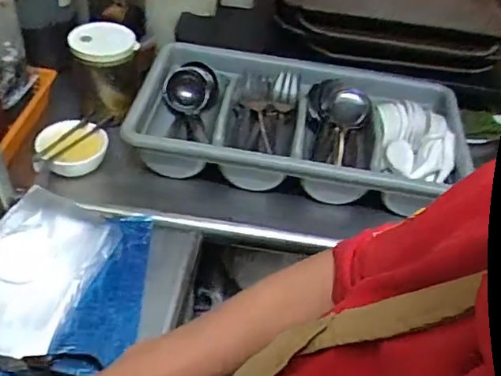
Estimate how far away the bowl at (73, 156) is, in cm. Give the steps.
Edge pixels: (33, 148), (107, 148)
Physical span ≈ 10.9 cm
Apparent span = 107 - 33 = 74 px
Focal length ≈ 530 px
Distance from the camera = focal length * physical span / apparent span = 530 * 10.9 / 74 = 78.1 cm
